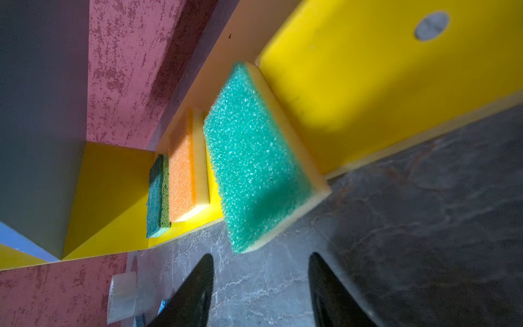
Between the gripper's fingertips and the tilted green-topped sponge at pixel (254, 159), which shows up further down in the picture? the gripper's fingertips
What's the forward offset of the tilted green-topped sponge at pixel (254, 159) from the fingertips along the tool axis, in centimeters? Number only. 4
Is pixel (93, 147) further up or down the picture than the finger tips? up
